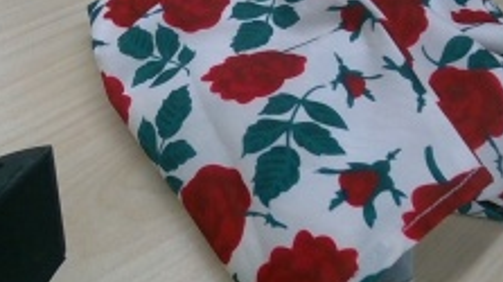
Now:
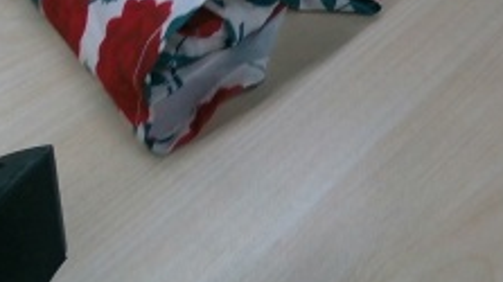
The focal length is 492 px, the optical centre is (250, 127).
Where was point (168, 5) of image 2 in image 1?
[352, 255]
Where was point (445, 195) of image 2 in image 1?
out of view
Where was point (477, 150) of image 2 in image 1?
out of view
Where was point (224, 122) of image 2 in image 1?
out of view
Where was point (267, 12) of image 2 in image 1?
hidden
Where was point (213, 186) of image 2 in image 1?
out of view
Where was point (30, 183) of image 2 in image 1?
on the gripper
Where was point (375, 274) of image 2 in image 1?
out of view
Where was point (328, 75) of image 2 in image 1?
out of view
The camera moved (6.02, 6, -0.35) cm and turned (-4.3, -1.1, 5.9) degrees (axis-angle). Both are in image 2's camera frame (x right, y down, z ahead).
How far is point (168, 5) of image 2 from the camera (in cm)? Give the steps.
Same point in image 1: (352, 255)
Lens distortion: small
Corrected for the turn = (352, 255) rotated by (4.3, 1.1, -5.9) degrees = (371, 205)
Disparity in x = 371 − 168 = 203 px
Pixels from centre = 371 − 250 = 121 px
Depth = (focal length × move right − pixels from centre × move ahead) / disparity = (492 × 6.02 − 121 × (-0.35)) / 203 = (2961.84 − (-42.35)) / 203 = 3004.19 / 203 = 14.8 cm
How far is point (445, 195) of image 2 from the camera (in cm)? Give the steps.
Same point in image 1: out of view, so can't triangulate
Estimated depth ≈ 15.6 cm
